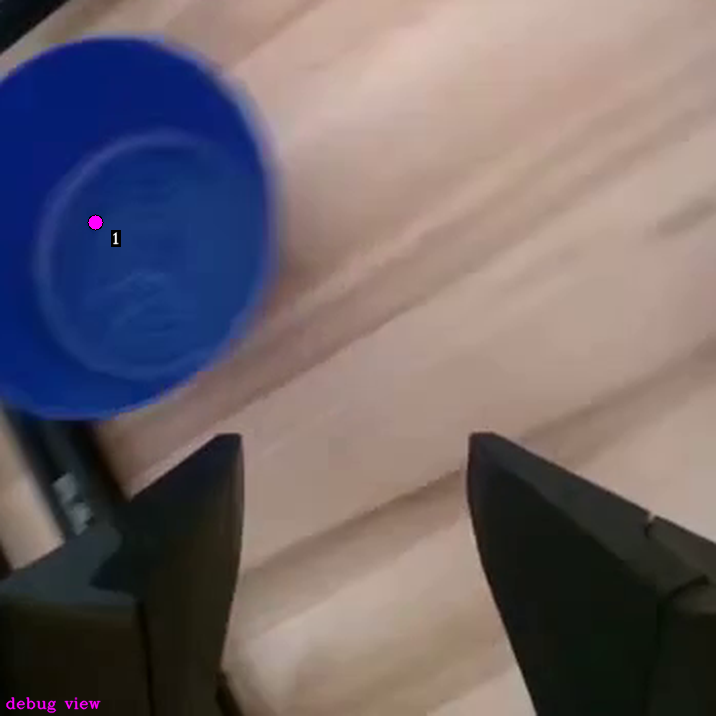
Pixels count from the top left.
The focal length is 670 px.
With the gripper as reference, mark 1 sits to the left.
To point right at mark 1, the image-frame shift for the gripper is up.
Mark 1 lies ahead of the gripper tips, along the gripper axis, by 15 cm.
